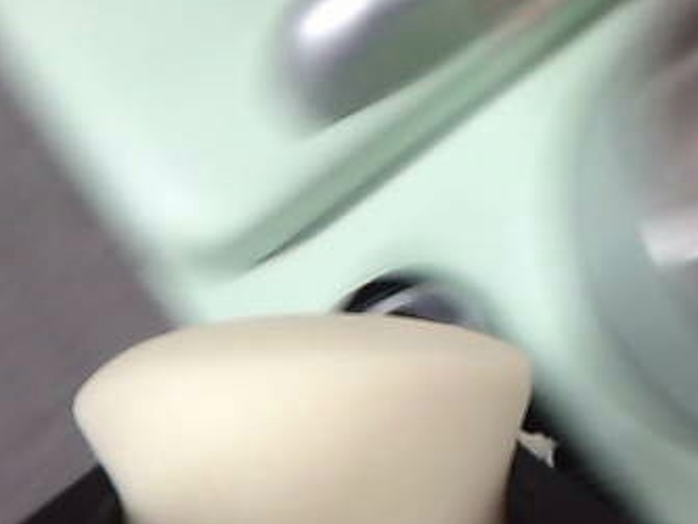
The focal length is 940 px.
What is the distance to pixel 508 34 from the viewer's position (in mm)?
266

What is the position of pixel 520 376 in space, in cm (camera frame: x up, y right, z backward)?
(-1.3, 2.0, -11.0)

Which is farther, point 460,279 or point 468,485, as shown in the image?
point 460,279

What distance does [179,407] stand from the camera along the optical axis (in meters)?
0.098

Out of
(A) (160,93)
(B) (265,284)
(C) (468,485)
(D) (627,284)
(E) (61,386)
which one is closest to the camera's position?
(C) (468,485)

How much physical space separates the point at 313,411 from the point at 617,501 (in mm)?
198

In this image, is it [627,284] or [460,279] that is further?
[460,279]

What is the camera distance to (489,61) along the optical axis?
27.2 centimetres

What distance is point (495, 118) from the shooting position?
11.42 inches

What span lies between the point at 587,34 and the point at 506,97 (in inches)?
1.24

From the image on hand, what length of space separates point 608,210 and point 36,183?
21.1cm

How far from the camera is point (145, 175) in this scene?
25.3 centimetres

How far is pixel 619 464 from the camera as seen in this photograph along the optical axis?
27.2 centimetres

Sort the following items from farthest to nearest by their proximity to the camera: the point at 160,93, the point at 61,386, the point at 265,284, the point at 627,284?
the point at 61,386, the point at 265,284, the point at 160,93, the point at 627,284

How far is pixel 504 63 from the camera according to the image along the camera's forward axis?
278 millimetres

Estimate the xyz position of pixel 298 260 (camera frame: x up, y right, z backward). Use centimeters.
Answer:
(0.0, -1.5, -28.1)

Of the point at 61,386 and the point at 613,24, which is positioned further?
the point at 61,386

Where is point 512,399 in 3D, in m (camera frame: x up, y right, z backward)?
(-0.016, 0.018, -0.108)

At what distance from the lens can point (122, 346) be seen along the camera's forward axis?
13.04 inches

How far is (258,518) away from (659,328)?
0.533 ft

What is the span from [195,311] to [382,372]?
0.615ft

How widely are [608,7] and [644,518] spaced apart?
150 mm

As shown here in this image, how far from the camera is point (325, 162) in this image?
0.256 m
